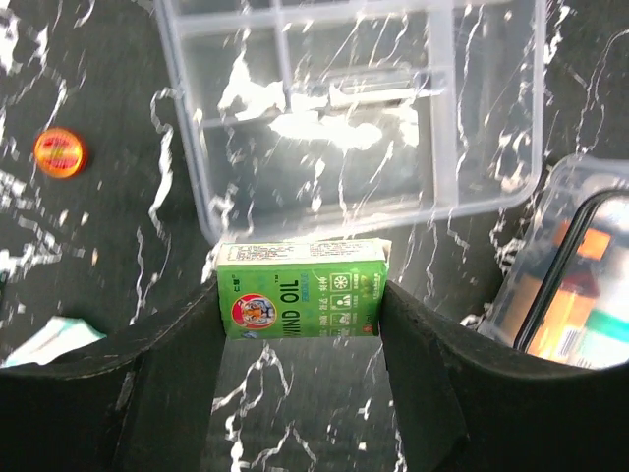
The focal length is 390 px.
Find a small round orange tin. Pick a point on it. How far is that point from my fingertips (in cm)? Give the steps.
Where the fingertips would meet: pixel (302, 287), depth: about 14.9 cm
Small round orange tin: pixel (60, 153), depth: about 20.7 cm
Ahead = object depth - fingertip depth = 20.7 - 14.9 = 5.8 cm
Right of the fingertips: about -13.2 cm
Down from the fingertips: about -6.5 cm
Straight-line distance = sqrt(ahead^2 + right^2 + down^2) = sqrt(5.8^2 + (-13.2)^2 + (-6.5)^2) = 15.8 cm
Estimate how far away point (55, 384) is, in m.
0.05
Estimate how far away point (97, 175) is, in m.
0.22
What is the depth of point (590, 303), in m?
0.24
